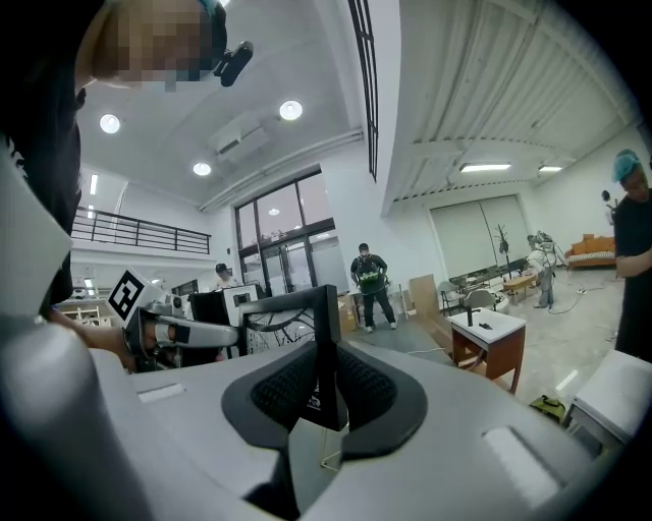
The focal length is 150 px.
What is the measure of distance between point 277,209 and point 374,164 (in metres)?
3.19

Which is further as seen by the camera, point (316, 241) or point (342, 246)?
point (316, 241)

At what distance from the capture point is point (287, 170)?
4289 millimetres

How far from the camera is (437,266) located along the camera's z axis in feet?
10.55

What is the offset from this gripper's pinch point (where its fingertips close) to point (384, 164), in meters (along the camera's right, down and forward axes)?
(0.864, -1.513, 1.828)

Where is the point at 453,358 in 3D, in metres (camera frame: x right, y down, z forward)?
(1.322, 0.974, 1.166)

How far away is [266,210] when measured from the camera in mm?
4868

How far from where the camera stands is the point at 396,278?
344.4 centimetres

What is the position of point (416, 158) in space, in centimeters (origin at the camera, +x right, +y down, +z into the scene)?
(124.5, -146.6, 169.6)

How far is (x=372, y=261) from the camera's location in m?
2.65

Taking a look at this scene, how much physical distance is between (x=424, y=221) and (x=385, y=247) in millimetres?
1198

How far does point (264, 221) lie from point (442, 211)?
526.7 cm

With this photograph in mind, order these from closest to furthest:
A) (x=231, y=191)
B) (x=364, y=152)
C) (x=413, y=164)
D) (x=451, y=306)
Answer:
(x=413, y=164)
(x=451, y=306)
(x=364, y=152)
(x=231, y=191)

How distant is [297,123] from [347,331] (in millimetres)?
5368

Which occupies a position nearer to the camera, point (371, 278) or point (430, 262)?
point (371, 278)

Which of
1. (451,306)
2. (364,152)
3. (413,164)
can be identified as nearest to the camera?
(413,164)

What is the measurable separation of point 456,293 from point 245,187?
675.9 cm

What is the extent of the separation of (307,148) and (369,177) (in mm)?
1907

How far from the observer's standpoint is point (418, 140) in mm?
1547

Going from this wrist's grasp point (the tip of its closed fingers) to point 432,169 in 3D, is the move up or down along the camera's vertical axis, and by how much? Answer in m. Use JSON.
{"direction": "up", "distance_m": 1.783}

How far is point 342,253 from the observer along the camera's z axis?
3.84m

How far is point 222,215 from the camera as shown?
5031 mm

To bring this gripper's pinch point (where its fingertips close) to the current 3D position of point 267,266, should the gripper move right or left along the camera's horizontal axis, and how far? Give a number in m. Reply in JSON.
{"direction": "left", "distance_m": 1.834}

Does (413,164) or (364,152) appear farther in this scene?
(364,152)

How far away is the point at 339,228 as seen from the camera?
387.6 centimetres

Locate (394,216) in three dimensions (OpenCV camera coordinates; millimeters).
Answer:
(1699, -1189, 3518)

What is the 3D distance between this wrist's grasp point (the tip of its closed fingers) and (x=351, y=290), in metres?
3.68
